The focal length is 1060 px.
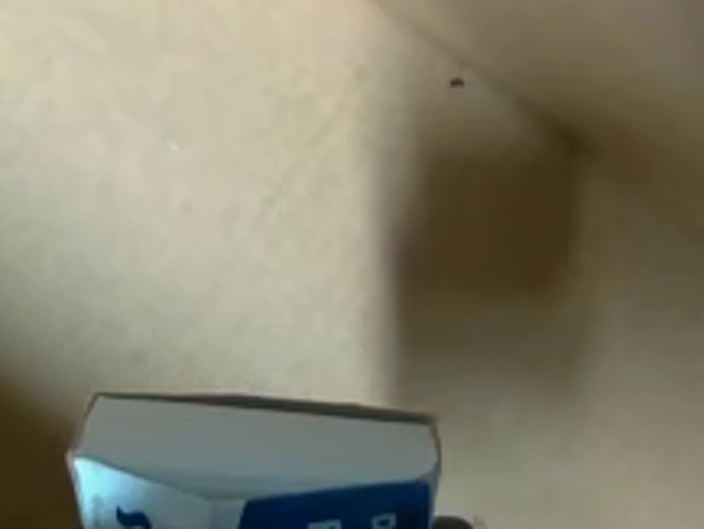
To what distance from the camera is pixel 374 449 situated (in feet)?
0.26

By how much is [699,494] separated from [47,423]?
0.10 metres

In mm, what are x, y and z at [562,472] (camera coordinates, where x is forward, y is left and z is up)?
(172, -33, -33)

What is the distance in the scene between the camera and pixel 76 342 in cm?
16.9

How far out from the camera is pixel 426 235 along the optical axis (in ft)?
0.55

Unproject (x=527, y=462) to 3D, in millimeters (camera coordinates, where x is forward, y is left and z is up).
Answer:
(172, -27, -31)

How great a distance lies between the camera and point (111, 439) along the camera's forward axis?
7.9 centimetres

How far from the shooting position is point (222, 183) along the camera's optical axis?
167 millimetres

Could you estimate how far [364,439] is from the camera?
0.08 metres

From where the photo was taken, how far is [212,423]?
0.08 meters

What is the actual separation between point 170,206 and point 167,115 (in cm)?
1.5

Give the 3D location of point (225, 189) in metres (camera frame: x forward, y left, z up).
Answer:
(0.167, 0.020, 0.012)

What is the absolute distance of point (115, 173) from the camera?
16.6cm

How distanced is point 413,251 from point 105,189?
5.0 centimetres

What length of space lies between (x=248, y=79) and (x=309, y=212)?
23mm

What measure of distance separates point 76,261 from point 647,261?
90 mm

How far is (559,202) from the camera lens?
16.8 cm
